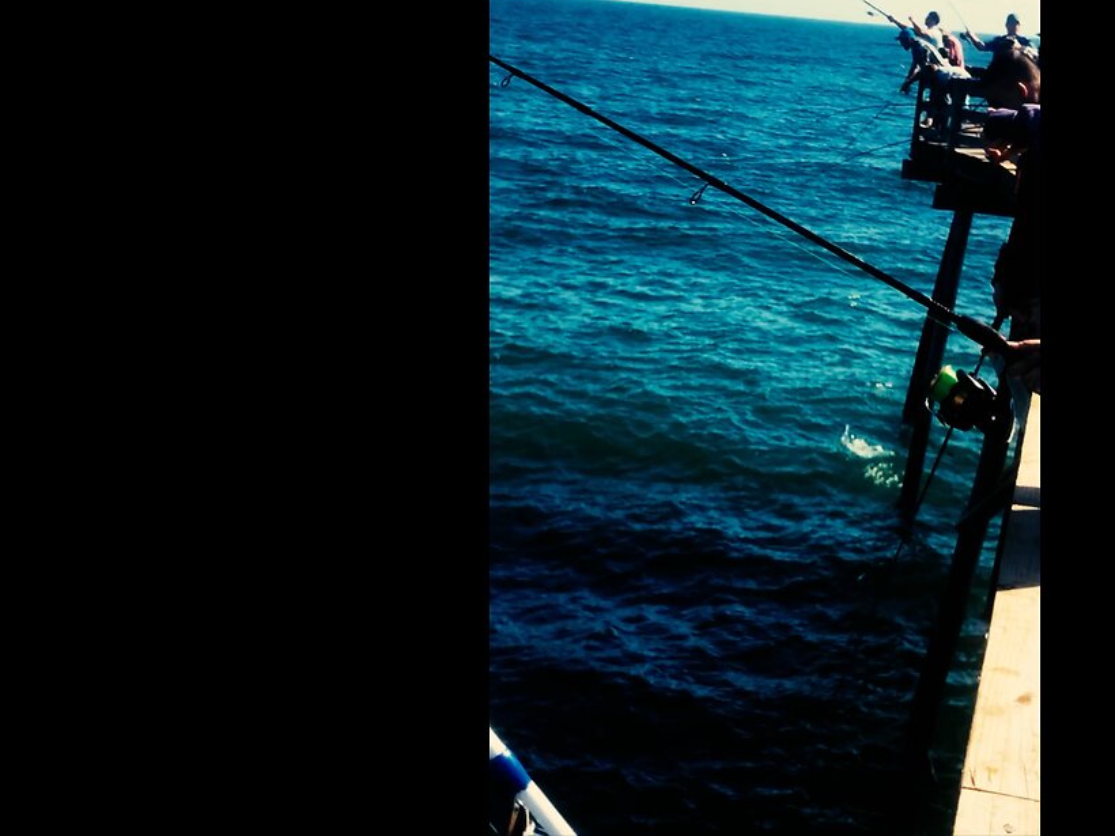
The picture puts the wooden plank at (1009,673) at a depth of 2.58 m.
